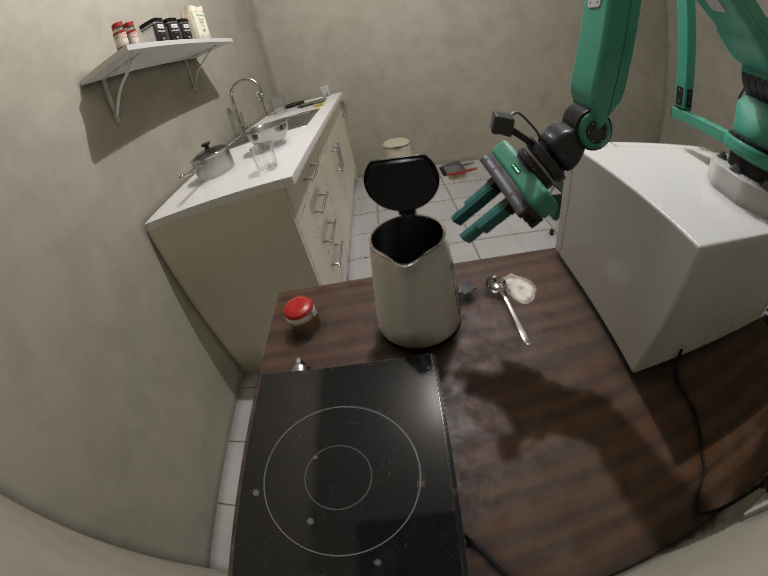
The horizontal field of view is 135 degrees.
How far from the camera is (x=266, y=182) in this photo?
0.917 meters

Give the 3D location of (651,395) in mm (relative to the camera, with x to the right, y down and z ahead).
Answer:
(440, 177, 388)

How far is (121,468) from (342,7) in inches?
128.53

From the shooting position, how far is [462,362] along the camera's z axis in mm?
528

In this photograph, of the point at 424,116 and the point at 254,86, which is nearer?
the point at 254,86

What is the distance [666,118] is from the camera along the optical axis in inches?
96.92

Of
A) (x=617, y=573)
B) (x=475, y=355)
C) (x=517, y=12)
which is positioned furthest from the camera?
(x=517, y=12)

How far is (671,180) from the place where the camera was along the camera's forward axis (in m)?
0.362

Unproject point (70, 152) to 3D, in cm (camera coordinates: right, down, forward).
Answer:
(-94.6, -40.9, 59.3)

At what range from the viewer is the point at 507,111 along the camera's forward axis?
2701 millimetres

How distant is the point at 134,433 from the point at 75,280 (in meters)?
0.504

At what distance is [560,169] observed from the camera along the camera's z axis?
33.2cm

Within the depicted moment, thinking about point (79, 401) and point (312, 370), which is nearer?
point (312, 370)

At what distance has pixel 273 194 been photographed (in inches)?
36.96

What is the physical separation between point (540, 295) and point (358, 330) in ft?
1.214

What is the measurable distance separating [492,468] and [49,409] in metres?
0.995

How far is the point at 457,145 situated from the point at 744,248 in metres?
3.031

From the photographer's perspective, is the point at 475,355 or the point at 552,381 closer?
the point at 552,381

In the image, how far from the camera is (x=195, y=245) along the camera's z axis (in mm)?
1038

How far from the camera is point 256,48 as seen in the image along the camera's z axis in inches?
82.50

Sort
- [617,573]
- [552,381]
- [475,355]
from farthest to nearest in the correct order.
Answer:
[475,355] → [552,381] → [617,573]

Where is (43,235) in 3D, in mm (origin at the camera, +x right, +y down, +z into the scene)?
(-909, -140, 518)

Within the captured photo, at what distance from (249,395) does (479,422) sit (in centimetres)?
131.5
